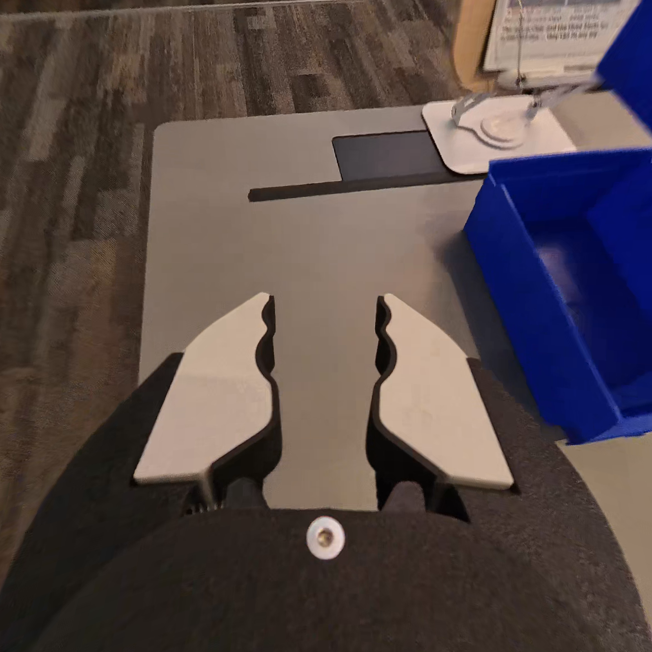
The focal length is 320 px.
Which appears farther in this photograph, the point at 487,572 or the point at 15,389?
the point at 15,389

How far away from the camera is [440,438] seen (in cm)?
7.0

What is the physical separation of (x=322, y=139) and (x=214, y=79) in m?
1.719

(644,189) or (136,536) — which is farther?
(644,189)

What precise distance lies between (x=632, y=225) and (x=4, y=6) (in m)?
3.429

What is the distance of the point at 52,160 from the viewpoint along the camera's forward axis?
1.431m

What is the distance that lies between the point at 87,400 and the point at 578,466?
1.240 metres

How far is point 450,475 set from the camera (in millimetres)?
63

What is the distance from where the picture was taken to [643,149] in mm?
356

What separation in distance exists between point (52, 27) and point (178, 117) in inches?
47.23

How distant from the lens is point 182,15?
6.411ft

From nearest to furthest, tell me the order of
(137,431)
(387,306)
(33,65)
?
1. (137,431)
2. (387,306)
3. (33,65)

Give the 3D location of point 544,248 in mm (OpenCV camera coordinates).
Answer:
(299, -107, 423)

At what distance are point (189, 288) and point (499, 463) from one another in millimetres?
381

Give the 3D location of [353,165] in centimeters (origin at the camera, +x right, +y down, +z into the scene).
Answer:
(4.3, -24.6, 47.2)

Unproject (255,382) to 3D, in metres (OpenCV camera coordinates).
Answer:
(-0.018, 0.015, 0.083)

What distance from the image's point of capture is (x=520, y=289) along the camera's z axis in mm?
323

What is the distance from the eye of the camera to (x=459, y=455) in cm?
6.7

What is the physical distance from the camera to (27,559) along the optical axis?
0.168 ft

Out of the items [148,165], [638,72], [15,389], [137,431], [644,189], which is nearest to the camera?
[137,431]

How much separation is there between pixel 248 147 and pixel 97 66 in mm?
2051

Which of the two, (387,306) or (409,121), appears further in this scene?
(409,121)

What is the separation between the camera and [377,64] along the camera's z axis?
178.9 cm
